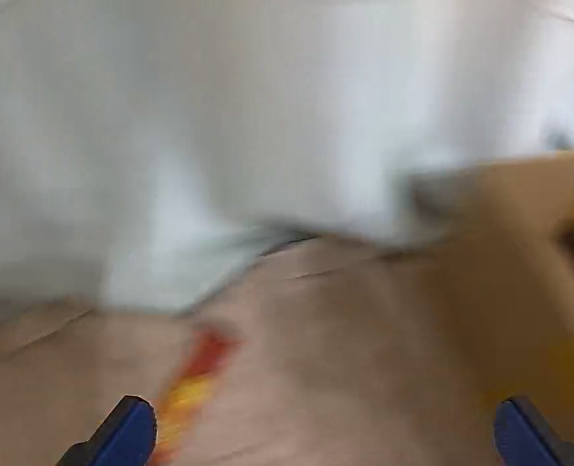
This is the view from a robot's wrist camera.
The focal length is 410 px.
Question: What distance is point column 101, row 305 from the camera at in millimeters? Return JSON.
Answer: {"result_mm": 358}

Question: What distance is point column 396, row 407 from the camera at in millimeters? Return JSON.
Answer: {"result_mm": 315}

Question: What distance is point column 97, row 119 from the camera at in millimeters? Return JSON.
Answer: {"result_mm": 247}

